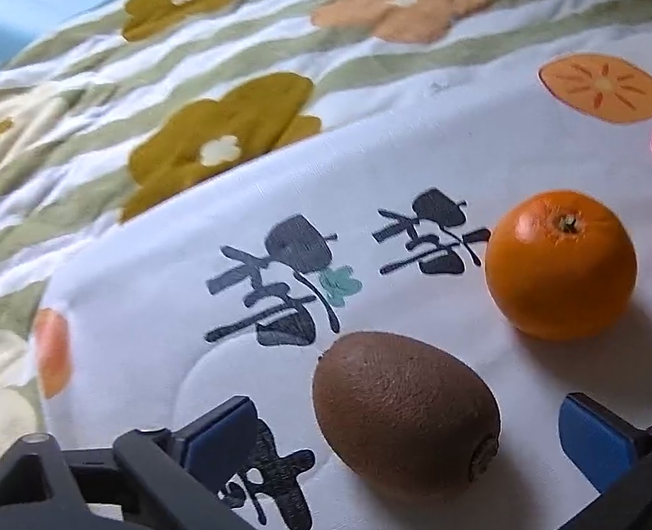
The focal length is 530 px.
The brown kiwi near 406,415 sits 0.15 m from the camera.
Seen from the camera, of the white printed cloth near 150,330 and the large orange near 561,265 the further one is the white printed cloth.
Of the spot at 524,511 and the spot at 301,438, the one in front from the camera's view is the spot at 524,511.
